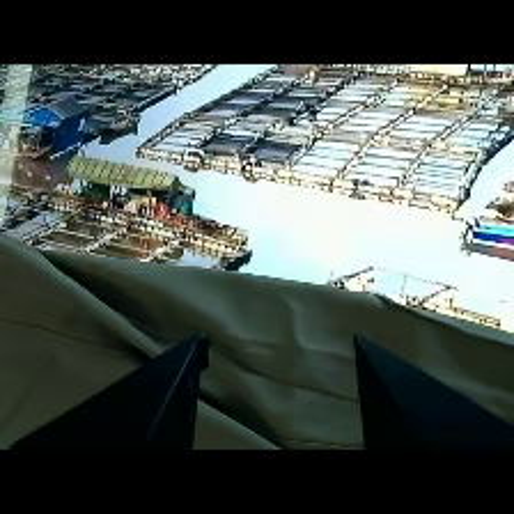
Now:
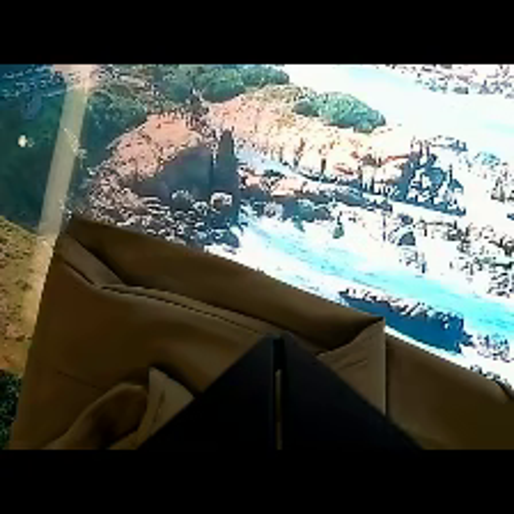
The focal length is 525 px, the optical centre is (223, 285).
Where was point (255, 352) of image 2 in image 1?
on the gripper
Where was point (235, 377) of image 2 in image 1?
on the gripper
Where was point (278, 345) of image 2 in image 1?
on the gripper
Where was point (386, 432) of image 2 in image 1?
on the gripper
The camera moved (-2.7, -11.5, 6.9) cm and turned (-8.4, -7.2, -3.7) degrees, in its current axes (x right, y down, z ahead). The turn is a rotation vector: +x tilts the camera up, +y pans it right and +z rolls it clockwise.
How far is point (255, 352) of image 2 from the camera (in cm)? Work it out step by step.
Same point in image 1: it moves with the camera, so can't triangulate
Depth by eye: about 14.7 cm
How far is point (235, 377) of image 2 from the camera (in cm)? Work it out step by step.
Same point in image 1: it moves with the camera, so can't triangulate
Depth by eye: about 12.9 cm
